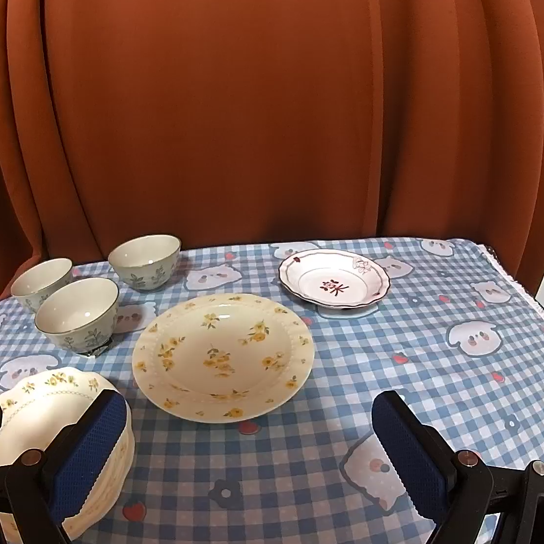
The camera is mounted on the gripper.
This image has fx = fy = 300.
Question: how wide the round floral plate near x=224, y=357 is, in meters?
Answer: The round floral plate near x=224, y=357 is roughly 0.203 m across.

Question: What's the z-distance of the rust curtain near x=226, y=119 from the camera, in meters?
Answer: Measured from the camera, the rust curtain near x=226, y=119 is 0.456 m away.

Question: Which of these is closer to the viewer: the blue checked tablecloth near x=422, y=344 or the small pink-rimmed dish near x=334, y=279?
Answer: Between the blue checked tablecloth near x=422, y=344 and the small pink-rimmed dish near x=334, y=279, the one that comes first in depth is the blue checked tablecloth.

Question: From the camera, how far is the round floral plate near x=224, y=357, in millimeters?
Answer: In this image, the depth of the round floral plate near x=224, y=357 is roughly 362 mm.

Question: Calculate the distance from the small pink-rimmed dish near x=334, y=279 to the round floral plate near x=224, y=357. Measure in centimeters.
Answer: The estimated distance from the round floral plate near x=224, y=357 to the small pink-rimmed dish near x=334, y=279 is 24.4 cm.

